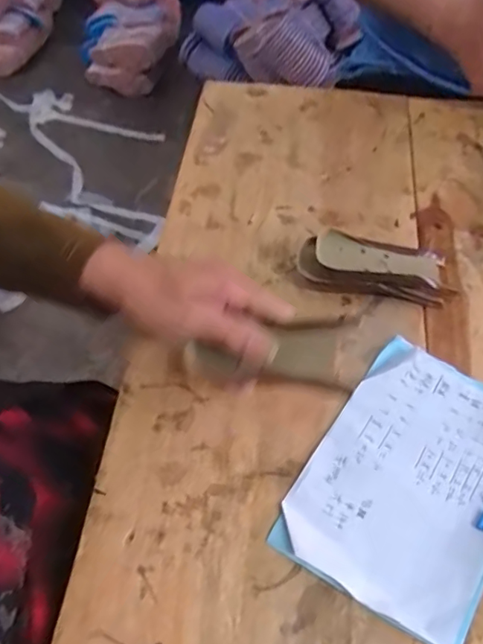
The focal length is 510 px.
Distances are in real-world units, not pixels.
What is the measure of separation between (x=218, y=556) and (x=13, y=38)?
80.02 inches

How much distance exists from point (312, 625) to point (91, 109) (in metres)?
1.795

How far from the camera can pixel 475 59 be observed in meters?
0.529

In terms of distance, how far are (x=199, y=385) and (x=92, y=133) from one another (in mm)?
1579

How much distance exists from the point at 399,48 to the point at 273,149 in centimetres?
34.5

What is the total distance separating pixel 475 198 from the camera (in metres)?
0.508

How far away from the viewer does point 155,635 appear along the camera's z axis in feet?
0.949

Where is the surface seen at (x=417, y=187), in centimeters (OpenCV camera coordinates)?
(17.4, -13.0, 51.1)

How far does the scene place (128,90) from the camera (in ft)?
5.805

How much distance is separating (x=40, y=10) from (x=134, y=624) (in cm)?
212.9

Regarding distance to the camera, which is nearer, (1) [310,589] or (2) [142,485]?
(1) [310,589]

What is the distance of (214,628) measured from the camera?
0.290 meters

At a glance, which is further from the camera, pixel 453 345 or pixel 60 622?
pixel 453 345

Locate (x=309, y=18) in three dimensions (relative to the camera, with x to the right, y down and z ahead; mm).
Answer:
(191, -813, 1483)

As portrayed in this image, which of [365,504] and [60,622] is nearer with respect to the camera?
[60,622]

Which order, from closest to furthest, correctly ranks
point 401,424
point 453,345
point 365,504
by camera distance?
1. point 365,504
2. point 401,424
3. point 453,345

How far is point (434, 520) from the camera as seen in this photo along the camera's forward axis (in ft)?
1.049

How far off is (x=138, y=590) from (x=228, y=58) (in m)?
1.590

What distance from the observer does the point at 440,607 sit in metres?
0.281

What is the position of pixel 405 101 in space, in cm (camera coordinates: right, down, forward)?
(18.2, -24.0, 58.5)

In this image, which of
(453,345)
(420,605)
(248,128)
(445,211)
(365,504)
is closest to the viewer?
(420,605)

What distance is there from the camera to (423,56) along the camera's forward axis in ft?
2.336

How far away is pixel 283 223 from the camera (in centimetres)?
49.1
